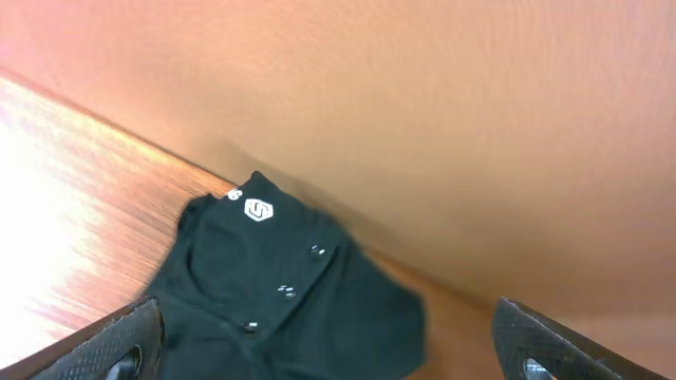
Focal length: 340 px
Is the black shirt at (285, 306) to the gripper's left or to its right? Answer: left
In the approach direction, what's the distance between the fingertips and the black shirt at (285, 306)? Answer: about 14.1 cm
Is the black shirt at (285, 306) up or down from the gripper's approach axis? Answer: down
